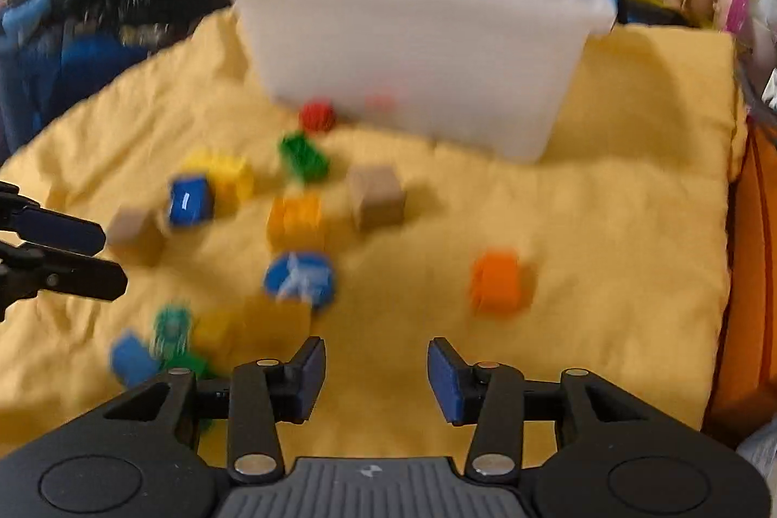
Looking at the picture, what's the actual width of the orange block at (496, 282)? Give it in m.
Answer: Around 0.027 m.
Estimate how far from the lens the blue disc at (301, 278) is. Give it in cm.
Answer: Around 22.0 cm.
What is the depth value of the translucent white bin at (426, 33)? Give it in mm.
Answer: Around 220 mm.
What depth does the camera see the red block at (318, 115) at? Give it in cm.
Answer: Around 29.7 cm.
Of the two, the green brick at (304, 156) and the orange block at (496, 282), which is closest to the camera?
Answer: The orange block.
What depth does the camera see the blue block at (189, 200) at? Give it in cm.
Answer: Around 24.8 cm.
